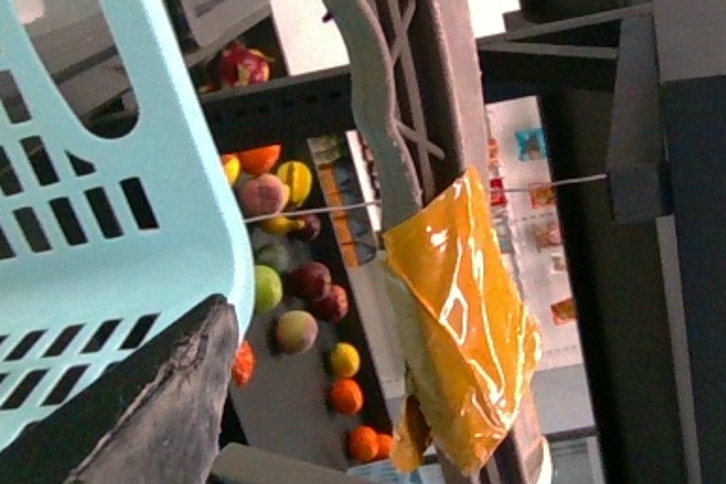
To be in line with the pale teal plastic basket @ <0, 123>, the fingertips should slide 7 inches left.
